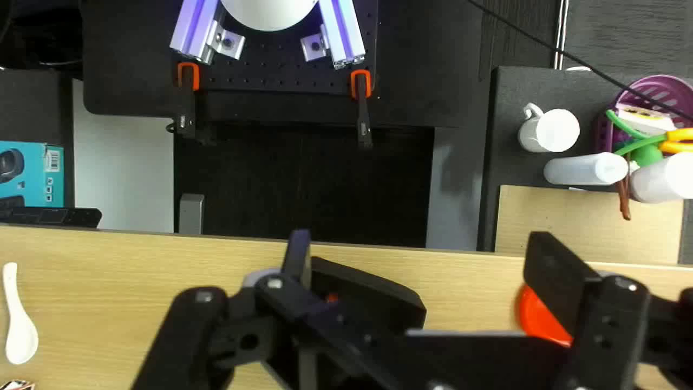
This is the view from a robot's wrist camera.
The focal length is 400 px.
Relative to the camera, is the spot at pixel (215,319) farther off than the black box at (373,284)? Answer: no
is the spot at pixel (153,144) nearer to camera compared to the spot at pixel (199,171) Answer: yes
Need depth of the spot at pixel (131,107) from the camera. Answer: 604mm
